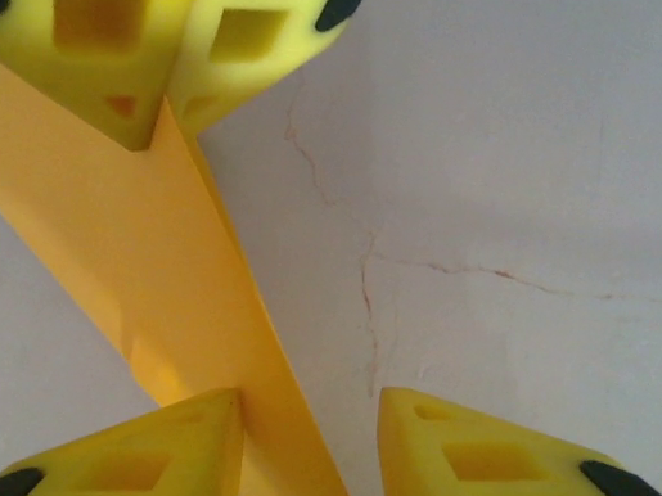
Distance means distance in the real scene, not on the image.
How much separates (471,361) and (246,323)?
62 millimetres

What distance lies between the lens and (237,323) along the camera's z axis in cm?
8.8

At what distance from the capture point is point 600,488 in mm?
61

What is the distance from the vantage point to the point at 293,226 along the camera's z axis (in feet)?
0.481

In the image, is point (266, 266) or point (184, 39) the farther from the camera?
point (266, 266)

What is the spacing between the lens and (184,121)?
3.03 inches

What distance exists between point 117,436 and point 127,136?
0.146ft

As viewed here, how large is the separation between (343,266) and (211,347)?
0.168 feet

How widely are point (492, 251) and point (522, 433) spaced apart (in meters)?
0.065

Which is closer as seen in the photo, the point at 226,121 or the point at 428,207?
the point at 428,207

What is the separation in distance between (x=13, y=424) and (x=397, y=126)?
0.143 m

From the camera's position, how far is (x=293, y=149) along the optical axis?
0.514 ft

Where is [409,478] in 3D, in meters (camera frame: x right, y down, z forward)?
(0.011, 0.032, 0.071)

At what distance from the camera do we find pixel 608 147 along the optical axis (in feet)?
0.447

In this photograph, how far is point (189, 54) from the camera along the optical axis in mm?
65

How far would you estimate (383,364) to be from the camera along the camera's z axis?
12.7 centimetres

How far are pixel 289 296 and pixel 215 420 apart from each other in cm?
6.3

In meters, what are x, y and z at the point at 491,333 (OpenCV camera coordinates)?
(0.038, 0.020, 0.125)

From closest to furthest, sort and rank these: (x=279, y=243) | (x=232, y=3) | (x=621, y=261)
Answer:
(x=232, y=3)
(x=621, y=261)
(x=279, y=243)

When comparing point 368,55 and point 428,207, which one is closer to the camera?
point 428,207

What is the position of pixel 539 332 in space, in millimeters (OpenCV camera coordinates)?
(49, 20, 123)

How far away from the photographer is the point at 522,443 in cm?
7.2

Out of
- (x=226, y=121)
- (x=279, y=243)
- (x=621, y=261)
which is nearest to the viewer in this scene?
(x=621, y=261)
